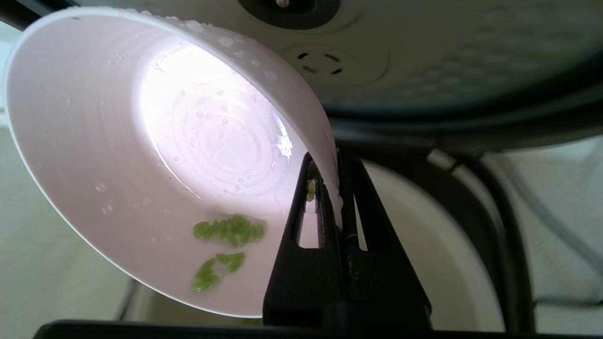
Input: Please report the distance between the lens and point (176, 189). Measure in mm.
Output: 171
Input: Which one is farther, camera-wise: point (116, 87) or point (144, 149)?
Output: point (144, 149)
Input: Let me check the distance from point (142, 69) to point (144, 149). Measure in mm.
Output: 45
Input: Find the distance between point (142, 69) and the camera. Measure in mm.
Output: 132
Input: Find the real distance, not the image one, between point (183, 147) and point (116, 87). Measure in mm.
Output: 40
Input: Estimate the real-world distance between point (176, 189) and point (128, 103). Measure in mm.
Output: 52
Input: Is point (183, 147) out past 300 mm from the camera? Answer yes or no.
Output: No
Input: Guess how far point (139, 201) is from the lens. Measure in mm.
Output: 163
